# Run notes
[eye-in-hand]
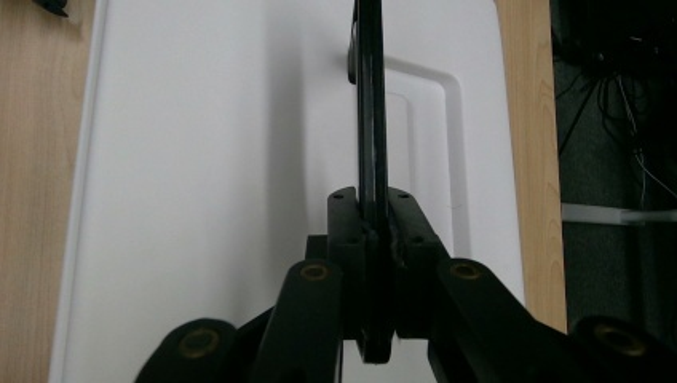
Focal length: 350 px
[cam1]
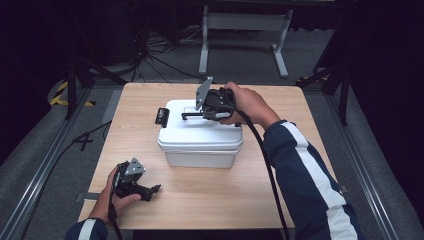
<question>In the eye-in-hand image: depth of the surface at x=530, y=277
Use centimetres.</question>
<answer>38.4 cm.</answer>
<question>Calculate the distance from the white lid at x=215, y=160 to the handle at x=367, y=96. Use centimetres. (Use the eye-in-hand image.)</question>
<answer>19.9 cm.</answer>
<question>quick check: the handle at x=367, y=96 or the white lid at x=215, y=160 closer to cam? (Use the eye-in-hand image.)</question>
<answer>The handle.</answer>
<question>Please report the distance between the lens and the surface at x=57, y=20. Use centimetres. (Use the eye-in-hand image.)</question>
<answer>24.3 cm.</answer>
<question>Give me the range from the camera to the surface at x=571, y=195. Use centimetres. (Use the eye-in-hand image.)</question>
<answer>130.7 cm.</answer>
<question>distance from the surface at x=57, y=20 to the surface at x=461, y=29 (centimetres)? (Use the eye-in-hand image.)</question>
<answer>34.6 cm.</answer>
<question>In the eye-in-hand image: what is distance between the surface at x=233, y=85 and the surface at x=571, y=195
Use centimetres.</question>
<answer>141.3 cm.</answer>
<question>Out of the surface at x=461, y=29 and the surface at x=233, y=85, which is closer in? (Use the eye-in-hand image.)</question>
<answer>The surface at x=233, y=85.</answer>
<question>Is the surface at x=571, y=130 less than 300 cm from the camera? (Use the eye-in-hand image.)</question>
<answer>Yes.</answer>
